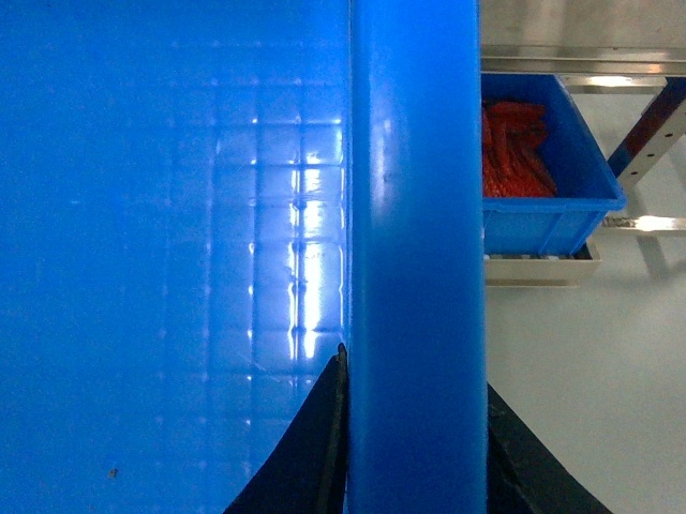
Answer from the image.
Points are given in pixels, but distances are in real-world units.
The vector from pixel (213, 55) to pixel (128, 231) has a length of 10.6 centimetres.
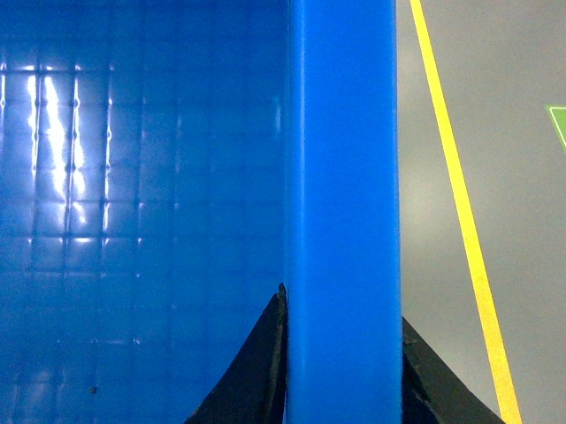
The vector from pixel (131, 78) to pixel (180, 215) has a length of 9.5 centimetres.
